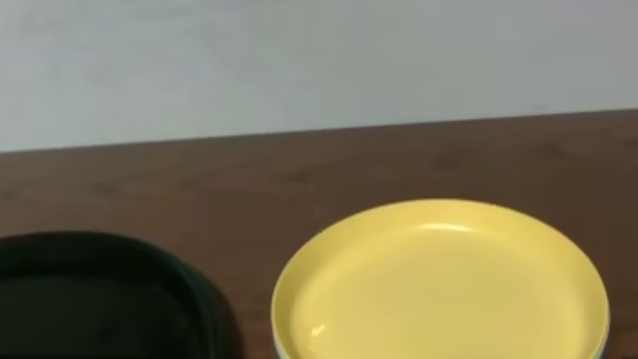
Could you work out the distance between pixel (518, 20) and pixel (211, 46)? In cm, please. 30.2
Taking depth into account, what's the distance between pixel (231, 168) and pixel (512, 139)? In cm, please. 27.2
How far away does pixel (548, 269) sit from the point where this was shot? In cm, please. 35.7
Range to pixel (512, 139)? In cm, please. 55.8
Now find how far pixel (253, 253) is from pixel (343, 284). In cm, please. 9.0
